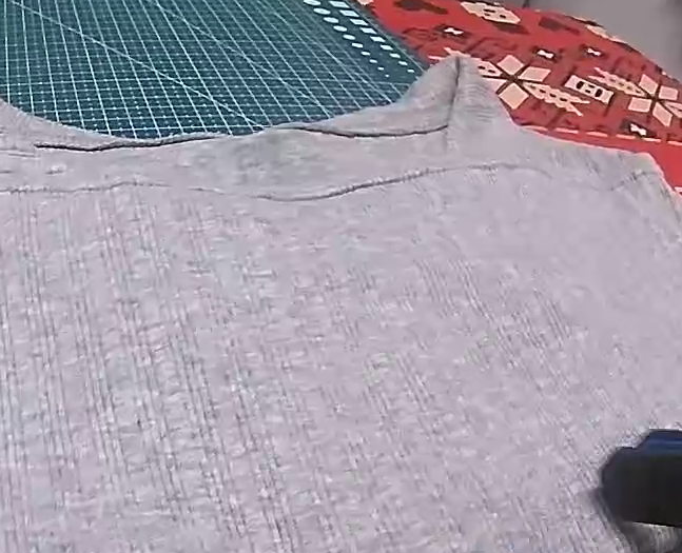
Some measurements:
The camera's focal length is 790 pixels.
**In this picture, how far from the camera is point 628,491?**
7.1 inches.

**Range to point 124,261?**
9.1 inches.

**how far between point 628,491 and point 291,275**
4.7 inches.

**How far is point 389,70 to point 124,261?**
9.5 inches.

**I want to know how far point 291,275 is from the camera.**
9.6 inches.

**Which of these is closer to the viewer: point 507,496 or point 0,234?**
Point 507,496.

**What depth would a depth sensor at the camera report for point 389,70?**
16.8 inches.

**Estimate the true distance between point 507,496 and point 0,234.**
6.7 inches.

